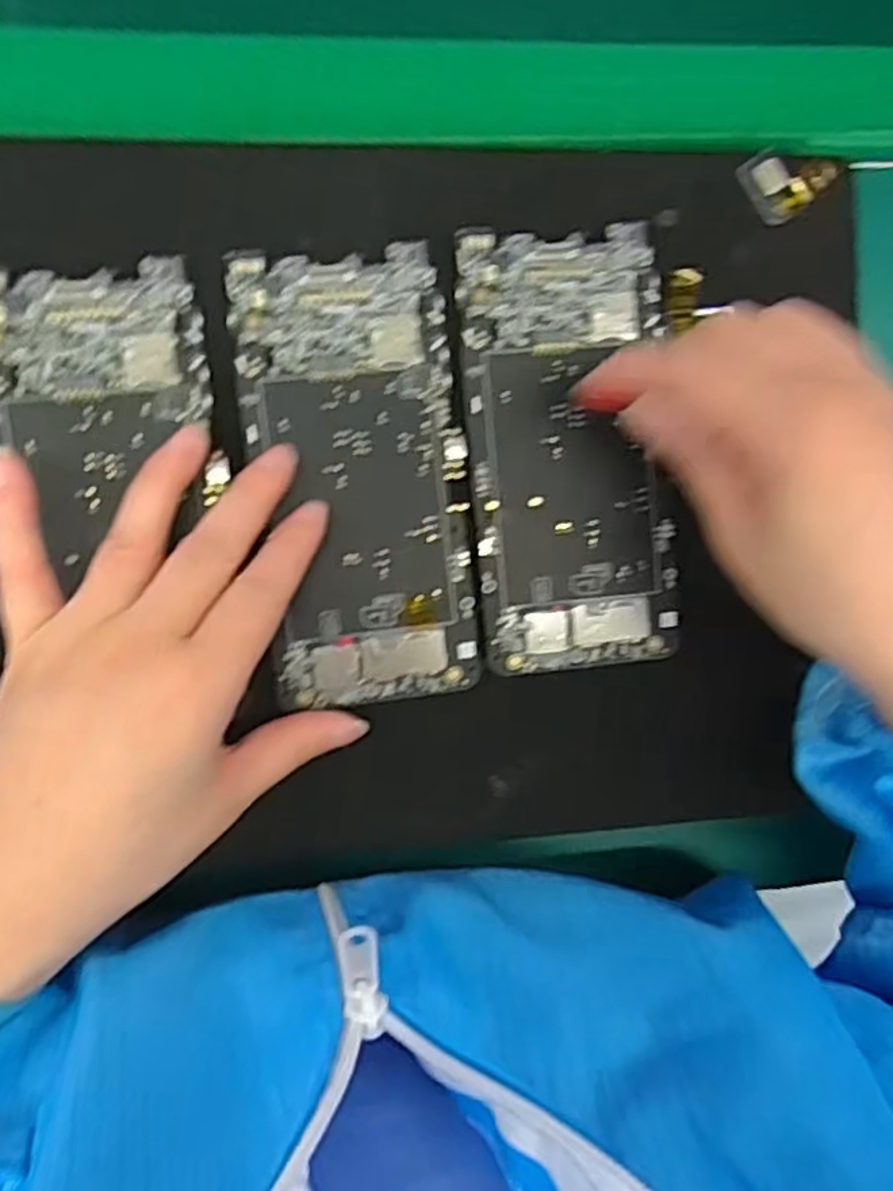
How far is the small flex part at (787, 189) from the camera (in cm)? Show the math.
Endpoints: (735, 174), (839, 174)
Real size ≈ 3.9 cm
Size in pixels = 839 − 735 = 104 px
Focal length ≈ 830 px
Distance = focal length × real size ÷ size in pixels = 830 × 3.9 ÷ 104 = 31.1 cm
